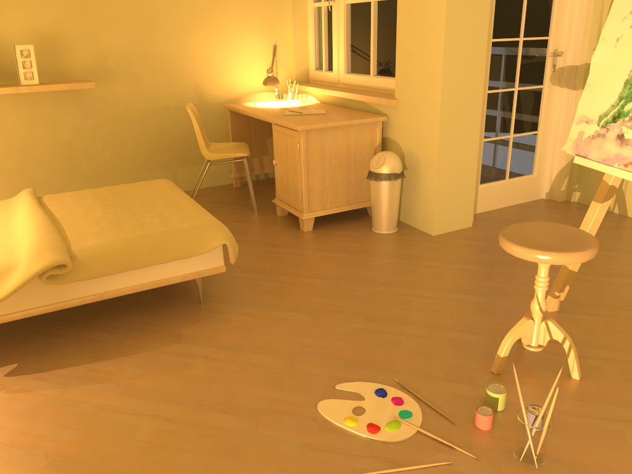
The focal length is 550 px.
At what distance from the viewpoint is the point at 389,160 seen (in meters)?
3.49

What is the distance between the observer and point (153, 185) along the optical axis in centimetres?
333

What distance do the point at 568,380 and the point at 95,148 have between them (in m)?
3.71

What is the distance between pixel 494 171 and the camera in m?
3.98

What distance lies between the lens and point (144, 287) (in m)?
2.54

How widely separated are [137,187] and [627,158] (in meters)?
2.57

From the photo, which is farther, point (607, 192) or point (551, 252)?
point (607, 192)

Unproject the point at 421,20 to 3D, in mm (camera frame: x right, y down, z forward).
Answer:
(636, -1311, 3306)

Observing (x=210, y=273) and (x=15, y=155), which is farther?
(x=15, y=155)

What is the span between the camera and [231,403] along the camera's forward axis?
2028 millimetres

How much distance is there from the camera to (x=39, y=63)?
3.95 m

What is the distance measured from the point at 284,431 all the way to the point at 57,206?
188 centimetres

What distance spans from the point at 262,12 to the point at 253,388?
11.6 ft

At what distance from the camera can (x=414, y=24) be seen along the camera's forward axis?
337 cm

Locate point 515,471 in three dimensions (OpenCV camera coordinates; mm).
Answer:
(615, 722, 1687)

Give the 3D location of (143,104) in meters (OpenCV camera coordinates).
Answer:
(-1.38, -1.06, 4.39)

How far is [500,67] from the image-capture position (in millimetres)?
3709

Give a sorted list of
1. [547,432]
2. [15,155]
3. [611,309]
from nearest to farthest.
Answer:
1. [547,432]
2. [611,309]
3. [15,155]

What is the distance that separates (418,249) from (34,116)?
9.68 feet

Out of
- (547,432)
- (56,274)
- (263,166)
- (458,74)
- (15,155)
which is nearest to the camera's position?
(547,432)

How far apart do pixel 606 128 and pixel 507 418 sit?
4.14ft

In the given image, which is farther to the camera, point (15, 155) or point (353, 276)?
point (15, 155)

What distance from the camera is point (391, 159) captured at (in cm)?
350
